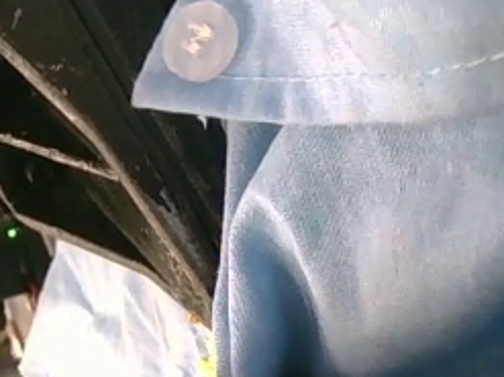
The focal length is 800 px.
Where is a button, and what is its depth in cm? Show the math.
Pixel: (207, 37)
Endpoints: (200, 1), (200, 82)
Apparent size = 82 − 1 = 81 px
Physical size ≈ 1.2 cm
Distance = focal length × physical size / apparent size = 800 × 1.2 / 81 = 11.9 cm
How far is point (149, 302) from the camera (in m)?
0.32
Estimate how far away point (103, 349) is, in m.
0.44
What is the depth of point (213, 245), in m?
0.14
